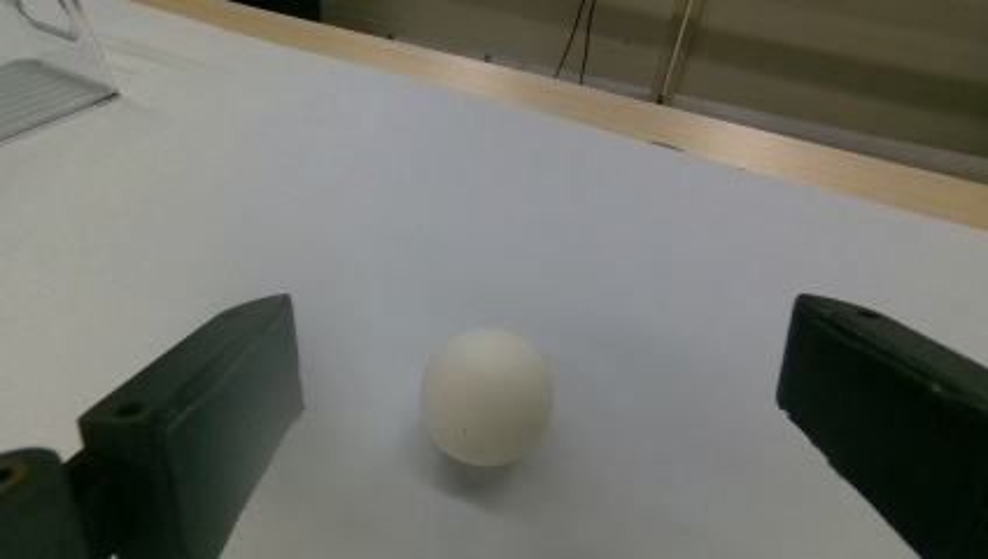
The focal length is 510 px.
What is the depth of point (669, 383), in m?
0.18
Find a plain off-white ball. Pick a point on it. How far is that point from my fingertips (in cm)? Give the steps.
Where the fingertips would meet: pixel (533, 308), depth ~ 11.2 cm
Plain off-white ball: pixel (485, 397), depth ~ 13.9 cm
Ahead = object depth - fingertip depth = 13.9 - 11.2 = 2.7 cm
Right of the fingertips ~ -1.1 cm
Down from the fingertips ~ 2.6 cm
Distance = sqrt(ahead**2 + right**2 + down**2) = sqrt(2.7**2 + (-1.1)**2 + 2.6**2) = 3.9 cm
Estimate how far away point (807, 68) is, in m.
1.22
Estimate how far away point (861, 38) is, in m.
1.14
